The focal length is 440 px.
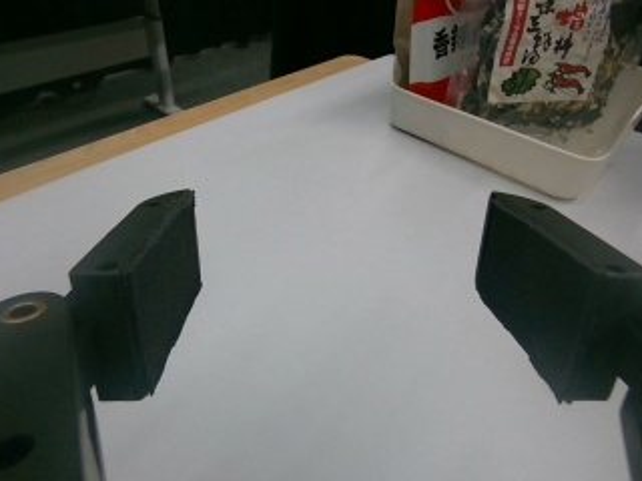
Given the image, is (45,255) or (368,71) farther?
(368,71)

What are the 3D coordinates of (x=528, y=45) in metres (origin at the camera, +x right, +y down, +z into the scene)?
(0.186, -0.175, 0.391)

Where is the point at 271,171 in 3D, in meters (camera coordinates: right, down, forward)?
(-0.046, -0.065, 0.409)

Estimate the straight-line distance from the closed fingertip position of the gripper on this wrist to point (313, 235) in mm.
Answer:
234

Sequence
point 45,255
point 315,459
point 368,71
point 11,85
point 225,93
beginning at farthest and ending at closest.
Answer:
point 225,93, point 11,85, point 368,71, point 45,255, point 315,459

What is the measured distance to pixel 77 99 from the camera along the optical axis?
76.12 inches

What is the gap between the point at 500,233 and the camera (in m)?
0.10

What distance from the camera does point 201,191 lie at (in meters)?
0.38

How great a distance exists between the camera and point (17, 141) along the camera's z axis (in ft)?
5.33

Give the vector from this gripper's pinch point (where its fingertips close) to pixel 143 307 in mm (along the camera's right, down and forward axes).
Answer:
(-34, 16, -32)

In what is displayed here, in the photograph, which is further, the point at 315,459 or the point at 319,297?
the point at 319,297

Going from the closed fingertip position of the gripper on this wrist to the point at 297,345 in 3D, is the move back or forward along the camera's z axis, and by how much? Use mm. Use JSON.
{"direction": "forward", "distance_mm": 154}

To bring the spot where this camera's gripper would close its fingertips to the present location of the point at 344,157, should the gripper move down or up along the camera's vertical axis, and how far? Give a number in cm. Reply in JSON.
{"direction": "up", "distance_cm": 7.9}

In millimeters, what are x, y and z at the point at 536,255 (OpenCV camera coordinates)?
(44, 3, 89)

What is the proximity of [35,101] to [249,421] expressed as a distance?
211.9 centimetres

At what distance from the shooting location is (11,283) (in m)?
0.28

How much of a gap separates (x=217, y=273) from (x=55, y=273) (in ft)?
0.36

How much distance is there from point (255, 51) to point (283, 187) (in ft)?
7.97

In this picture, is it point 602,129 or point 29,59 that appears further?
point 29,59

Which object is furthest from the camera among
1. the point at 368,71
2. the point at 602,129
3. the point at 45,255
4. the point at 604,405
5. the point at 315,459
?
the point at 368,71

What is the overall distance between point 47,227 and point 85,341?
1.001 ft

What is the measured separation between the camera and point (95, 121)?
1789mm

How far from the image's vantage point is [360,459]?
0.21 meters

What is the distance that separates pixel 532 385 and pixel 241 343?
0.17 metres

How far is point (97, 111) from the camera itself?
186.1 cm

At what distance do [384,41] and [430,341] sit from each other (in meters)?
1.29

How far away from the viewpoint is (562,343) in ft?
0.27
